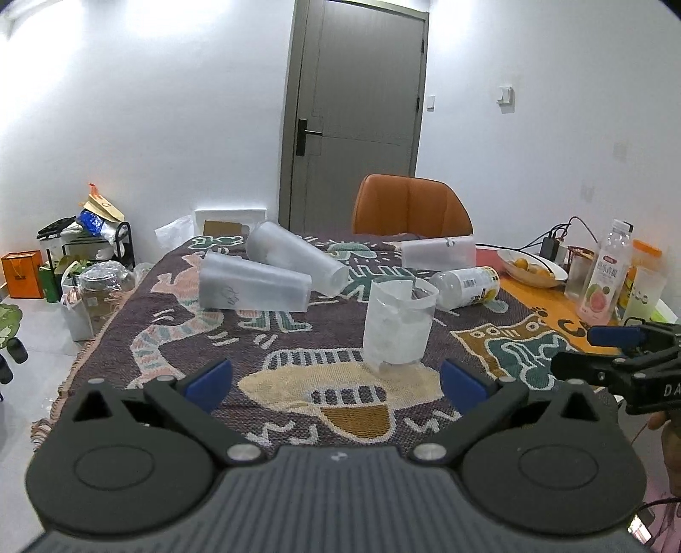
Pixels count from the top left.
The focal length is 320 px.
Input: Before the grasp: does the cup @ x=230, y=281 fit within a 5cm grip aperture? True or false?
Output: False
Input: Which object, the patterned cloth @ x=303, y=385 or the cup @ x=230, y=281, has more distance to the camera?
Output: The cup
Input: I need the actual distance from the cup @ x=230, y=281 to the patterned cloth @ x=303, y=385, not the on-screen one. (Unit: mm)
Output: 170mm
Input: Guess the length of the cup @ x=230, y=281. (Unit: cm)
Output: 14.9cm
